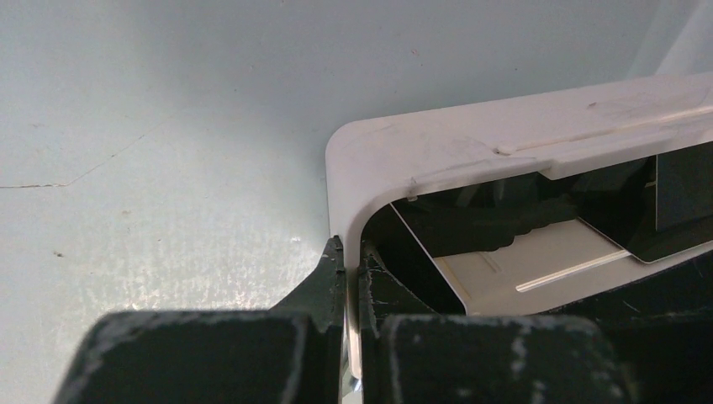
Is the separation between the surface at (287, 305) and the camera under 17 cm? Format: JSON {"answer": true}
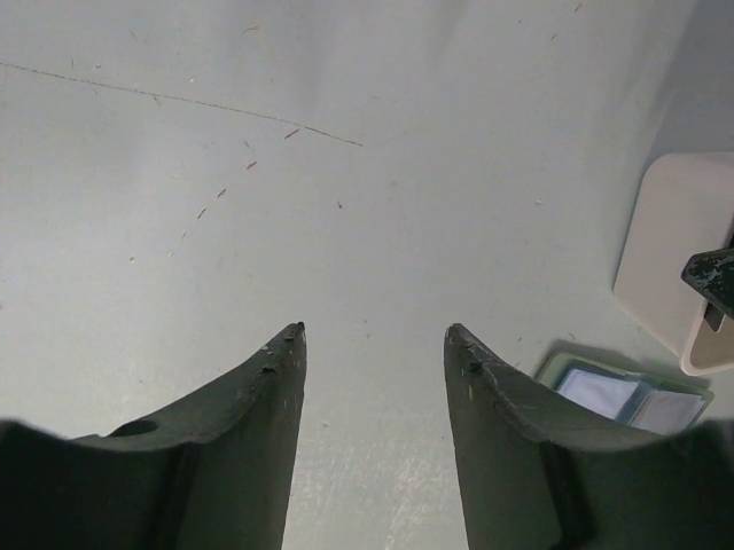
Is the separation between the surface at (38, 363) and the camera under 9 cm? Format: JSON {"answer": false}
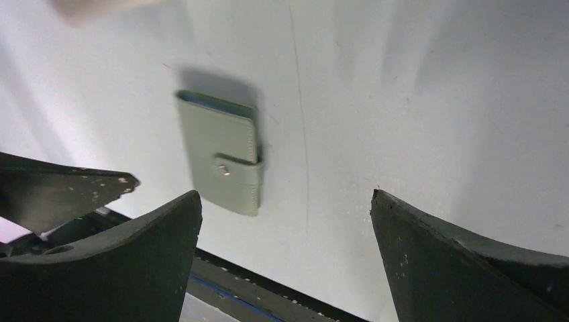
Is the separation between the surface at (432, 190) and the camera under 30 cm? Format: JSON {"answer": true}
